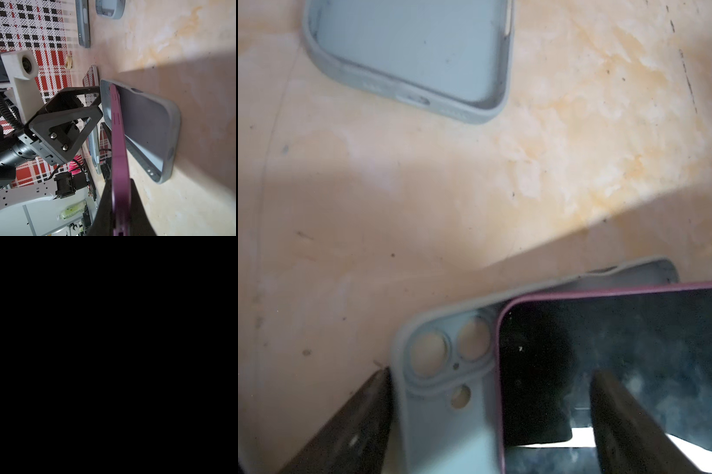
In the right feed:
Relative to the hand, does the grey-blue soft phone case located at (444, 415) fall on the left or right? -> Confirmed: left.
